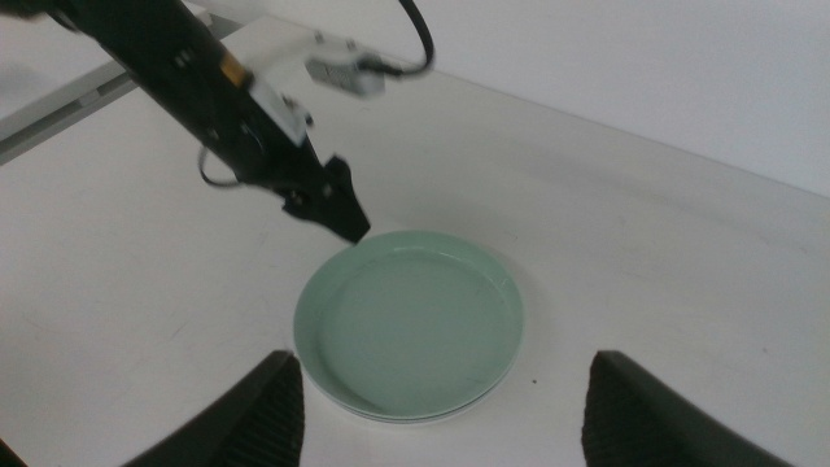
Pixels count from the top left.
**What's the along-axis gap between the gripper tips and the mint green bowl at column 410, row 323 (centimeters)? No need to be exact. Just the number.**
34

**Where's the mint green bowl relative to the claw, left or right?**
left

